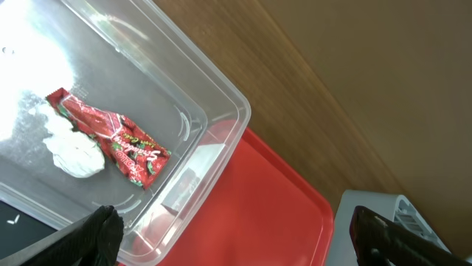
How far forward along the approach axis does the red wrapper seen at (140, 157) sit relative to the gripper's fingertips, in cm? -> 16.3cm.
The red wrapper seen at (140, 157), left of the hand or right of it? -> Left.
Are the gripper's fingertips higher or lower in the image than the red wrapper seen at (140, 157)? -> Lower.
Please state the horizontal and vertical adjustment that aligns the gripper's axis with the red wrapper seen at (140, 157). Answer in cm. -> 11.0cm left; 7.3cm down.
